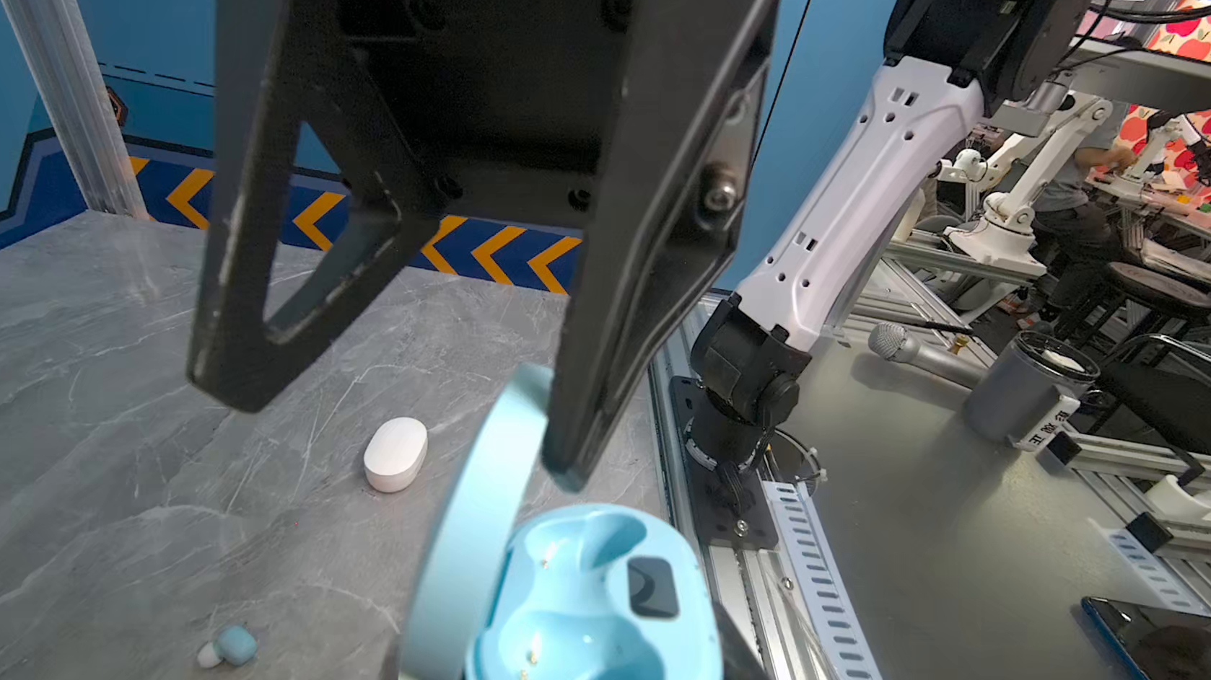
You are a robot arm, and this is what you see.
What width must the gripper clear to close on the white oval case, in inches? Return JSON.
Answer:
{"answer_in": 1.8}
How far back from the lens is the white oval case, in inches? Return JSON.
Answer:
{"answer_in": 15.0}
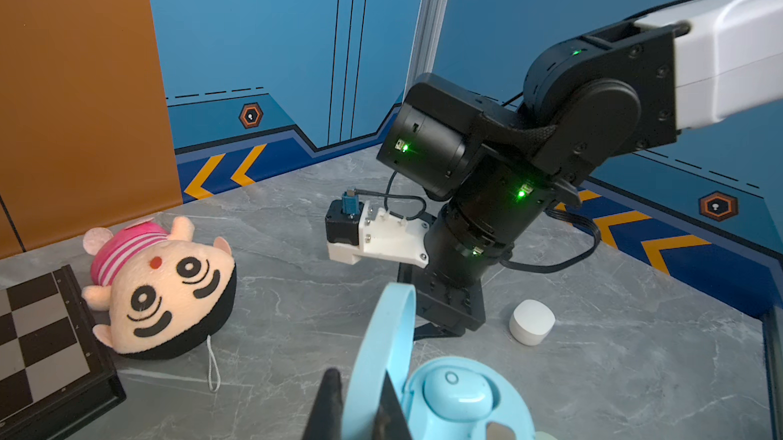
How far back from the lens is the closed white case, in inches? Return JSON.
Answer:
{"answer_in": 15.8}
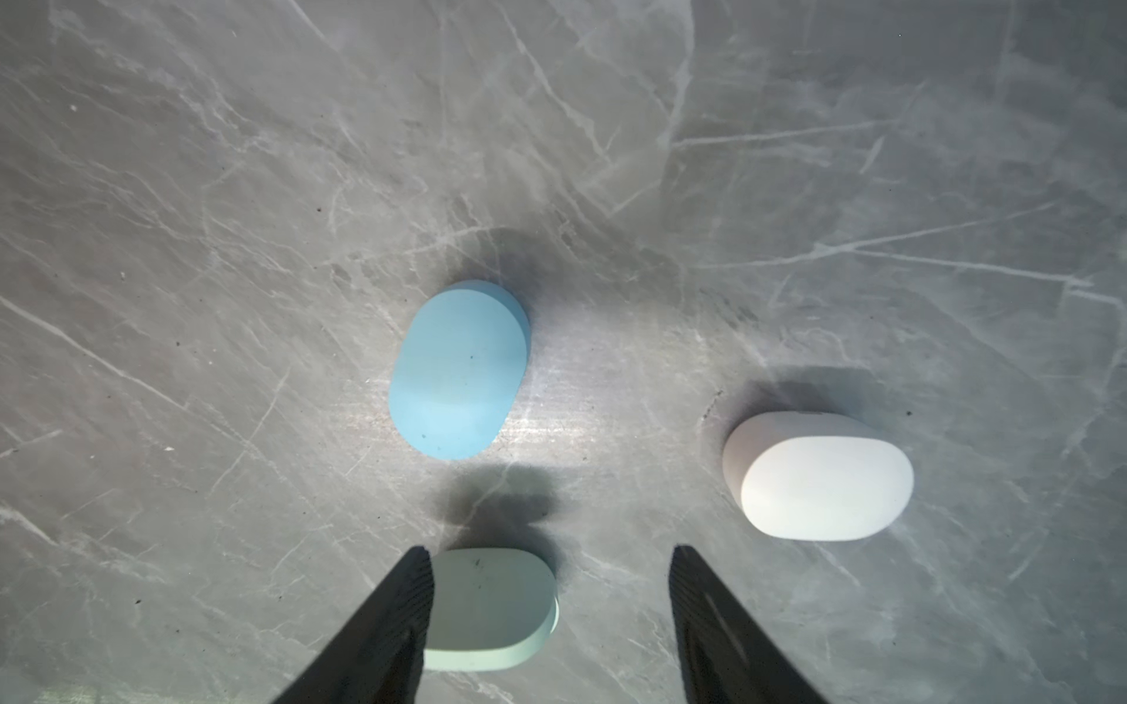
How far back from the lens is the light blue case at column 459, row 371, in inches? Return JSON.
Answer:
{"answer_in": 5.0}
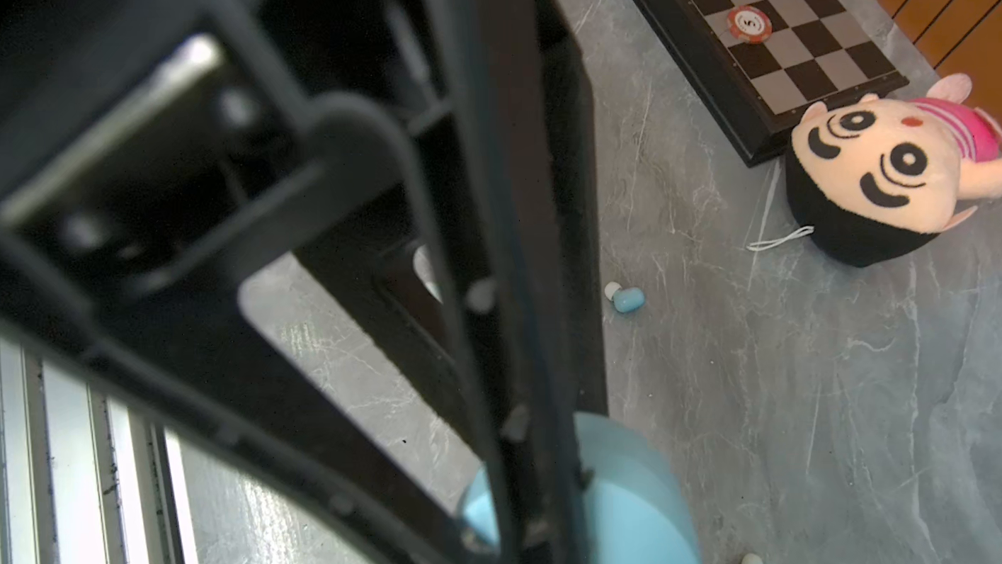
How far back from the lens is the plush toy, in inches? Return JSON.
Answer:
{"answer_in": 12.1}
